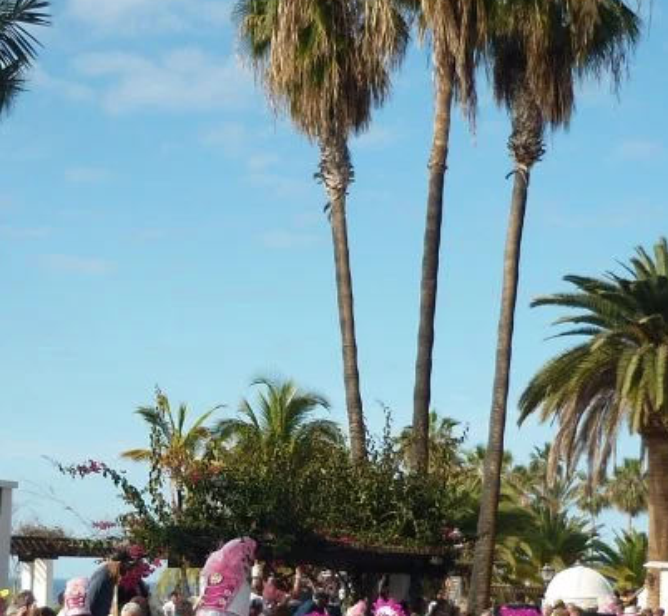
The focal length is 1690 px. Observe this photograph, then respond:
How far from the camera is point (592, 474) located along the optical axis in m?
35.4

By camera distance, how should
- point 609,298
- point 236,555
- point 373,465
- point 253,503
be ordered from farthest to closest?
1. point 609,298
2. point 373,465
3. point 253,503
4. point 236,555

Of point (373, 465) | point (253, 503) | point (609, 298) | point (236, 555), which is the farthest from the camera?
point (609, 298)

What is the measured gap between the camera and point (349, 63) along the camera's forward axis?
1206 inches

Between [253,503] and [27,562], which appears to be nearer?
[253,503]

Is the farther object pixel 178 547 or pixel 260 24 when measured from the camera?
pixel 260 24

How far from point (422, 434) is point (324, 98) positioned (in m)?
6.28

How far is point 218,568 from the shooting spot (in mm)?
7023

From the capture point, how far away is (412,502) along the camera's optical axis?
88.9 feet

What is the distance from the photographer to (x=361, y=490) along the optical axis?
88.4ft

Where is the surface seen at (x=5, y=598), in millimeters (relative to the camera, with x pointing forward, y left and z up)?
(19548, 3864, -3423)

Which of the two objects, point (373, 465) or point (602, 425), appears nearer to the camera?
point (373, 465)

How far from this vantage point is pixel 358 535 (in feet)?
87.3

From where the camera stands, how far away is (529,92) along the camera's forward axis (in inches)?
1202

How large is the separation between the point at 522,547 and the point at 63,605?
5001 cm

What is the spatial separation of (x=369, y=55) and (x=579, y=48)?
3.67 metres

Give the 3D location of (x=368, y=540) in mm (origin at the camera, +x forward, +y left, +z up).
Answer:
(26072, -531, -3611)

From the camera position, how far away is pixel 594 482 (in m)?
34.7

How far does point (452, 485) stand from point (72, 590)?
1867cm

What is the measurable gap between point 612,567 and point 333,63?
34.7 meters

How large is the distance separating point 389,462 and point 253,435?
245 centimetres

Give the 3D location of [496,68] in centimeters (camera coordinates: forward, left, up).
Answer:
(3078, -290, 428)

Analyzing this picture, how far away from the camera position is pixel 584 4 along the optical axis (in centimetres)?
2978
